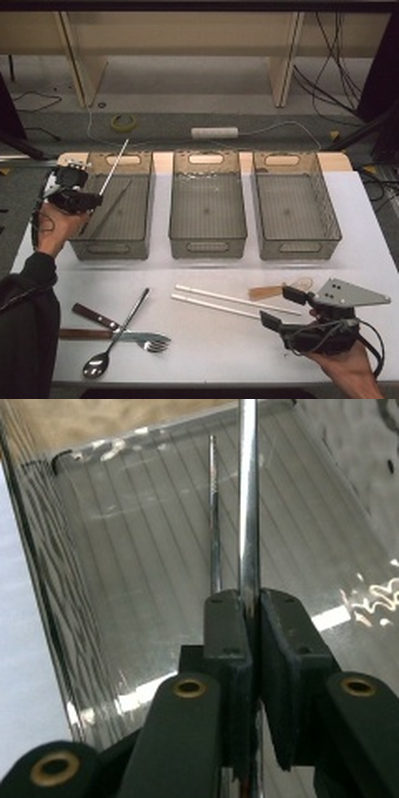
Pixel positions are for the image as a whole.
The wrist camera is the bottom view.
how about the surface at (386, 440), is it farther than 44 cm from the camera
no
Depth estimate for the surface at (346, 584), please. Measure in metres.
approx. 0.194 m
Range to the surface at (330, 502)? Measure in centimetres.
approx. 21.2 cm
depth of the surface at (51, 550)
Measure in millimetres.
approx. 146 mm
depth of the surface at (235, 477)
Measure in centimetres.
approx. 22.0 cm
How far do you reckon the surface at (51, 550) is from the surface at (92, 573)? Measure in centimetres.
approx. 5.4 cm
